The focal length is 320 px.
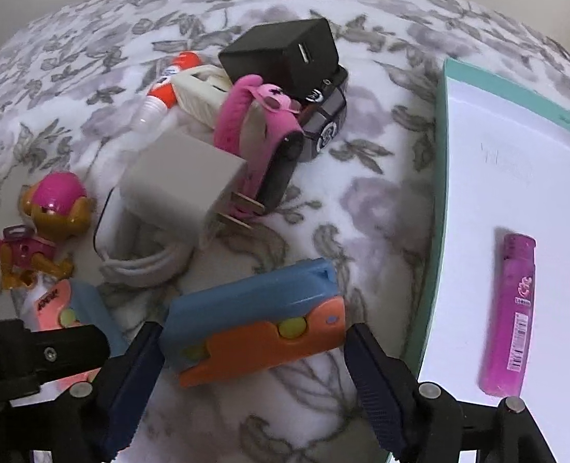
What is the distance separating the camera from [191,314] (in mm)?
102

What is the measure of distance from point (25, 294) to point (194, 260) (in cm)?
12.1

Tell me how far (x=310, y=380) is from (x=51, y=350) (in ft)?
0.337

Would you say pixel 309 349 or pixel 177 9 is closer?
pixel 309 349

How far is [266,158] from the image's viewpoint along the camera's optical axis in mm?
132

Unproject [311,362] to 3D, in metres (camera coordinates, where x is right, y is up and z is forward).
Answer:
(0.012, -0.056, 0.128)

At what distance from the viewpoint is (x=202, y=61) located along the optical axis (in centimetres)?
21.7

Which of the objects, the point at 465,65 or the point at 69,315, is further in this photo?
the point at 465,65

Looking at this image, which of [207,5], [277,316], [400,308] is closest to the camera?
[277,316]

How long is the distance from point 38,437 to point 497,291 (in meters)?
0.188

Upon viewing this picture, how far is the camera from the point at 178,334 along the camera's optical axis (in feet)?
0.330

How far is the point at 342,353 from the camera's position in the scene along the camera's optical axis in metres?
0.129

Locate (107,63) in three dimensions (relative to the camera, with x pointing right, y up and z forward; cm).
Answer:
(-17.2, 17.1, 25.1)

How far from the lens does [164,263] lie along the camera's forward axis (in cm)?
13.5

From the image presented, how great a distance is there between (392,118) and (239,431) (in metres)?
0.190

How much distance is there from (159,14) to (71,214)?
0.947ft

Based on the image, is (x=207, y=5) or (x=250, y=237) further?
(x=207, y=5)

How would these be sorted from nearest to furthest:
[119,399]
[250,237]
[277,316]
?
1. [119,399]
2. [277,316]
3. [250,237]

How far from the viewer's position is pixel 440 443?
0.056 meters

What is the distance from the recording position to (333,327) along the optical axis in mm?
111

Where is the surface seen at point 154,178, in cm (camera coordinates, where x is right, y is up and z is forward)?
(-5.3, 2.2, 12.2)

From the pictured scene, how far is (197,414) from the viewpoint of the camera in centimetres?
12.0

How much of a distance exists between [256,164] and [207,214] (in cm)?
3.2
